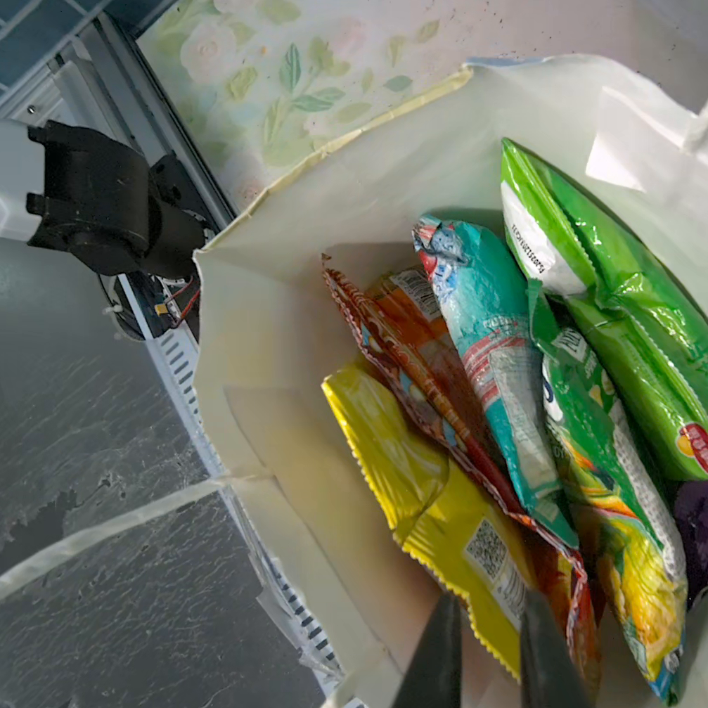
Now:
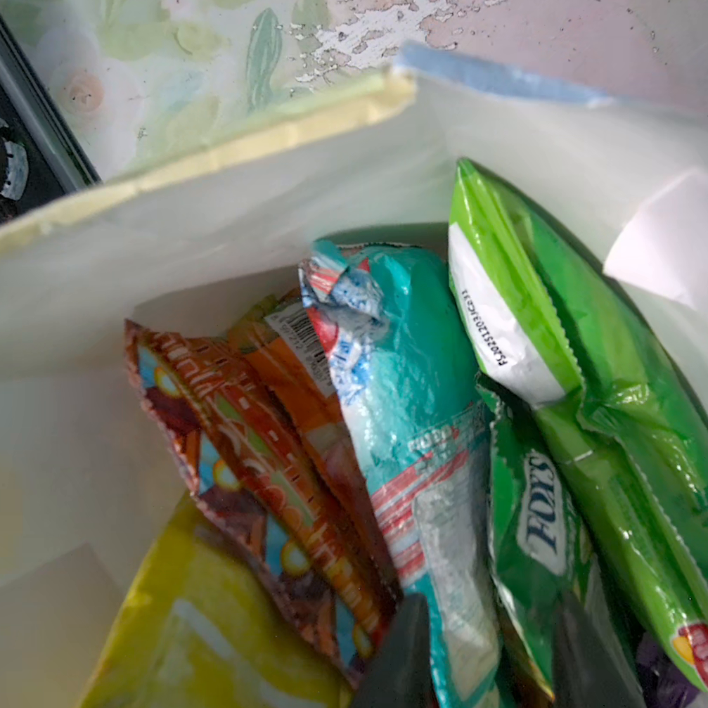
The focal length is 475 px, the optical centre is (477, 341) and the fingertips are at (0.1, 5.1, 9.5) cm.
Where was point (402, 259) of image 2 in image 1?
[473, 225]
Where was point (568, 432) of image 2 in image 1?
[589, 310]
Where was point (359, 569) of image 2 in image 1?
[455, 410]
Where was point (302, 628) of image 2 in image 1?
[422, 426]
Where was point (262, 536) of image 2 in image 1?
[397, 375]
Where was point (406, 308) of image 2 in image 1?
[477, 250]
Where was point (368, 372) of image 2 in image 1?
[456, 280]
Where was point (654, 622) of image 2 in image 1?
[667, 436]
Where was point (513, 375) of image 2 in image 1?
[549, 276]
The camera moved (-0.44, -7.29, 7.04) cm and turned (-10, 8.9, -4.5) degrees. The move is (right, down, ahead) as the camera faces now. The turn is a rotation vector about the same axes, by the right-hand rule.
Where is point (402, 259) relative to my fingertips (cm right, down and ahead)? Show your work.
In image 1: (473, 225)
Lens distortion: small
With the camera's turn undone = (473, 225) rotated by (10, -8.9, 4.5) degrees = (409, 127)
Shift in y = 127 - 259 = -132 px
Pixels from centre = 127 - 341 = -214 px
Depth = (focal length * move down - pixels from centre * move ahead) / shift = (475 * (-7.29) - (-214) * 7.04) / (-132) = (-3462.75 - (-1506.56)) / (-132) = -1956.19 / (-132) = 14.8 cm
Right of the camera ≈ -2.3 cm
Down from the camera ≈ -2.4 cm
From the fingertips = (right, down, depth) - fingertips = (-2.3, -2.4, 14.8) - (0.1, 5.1, 9.5) = (-2.4, -7.5, 5.3) cm
Is that point where the fingertips would close? no
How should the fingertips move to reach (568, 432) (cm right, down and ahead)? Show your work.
In image 1: (589, 310)
Lens distortion: small
With the camera's turn undone = (589, 310) rotated by (10, -8.9, 4.5) degrees = (520, 233)
Shift in y = 233 - 432 = -199 px
Pixels from centre = 233 - 341 = -108 px
Depth = (focal length * move down - pixels from centre * move ahead) / shift = (475 * (-7.29) - (-108) * 7.04) / (-199) = (-3462.75 - (-760.32)) / (-199) = -2702.43 / (-199) = 13.6 cm
Right of the camera ≈ 2.6 cm
Down from the camera ≈ 2.4 cm
From the fingertips = (right, down, depth) - fingertips = (2.6, 2.4, 13.6) - (0.1, 5.1, 9.5) = (2.5, -2.7, 4.1) cm
Is that point where the fingertips would close? no
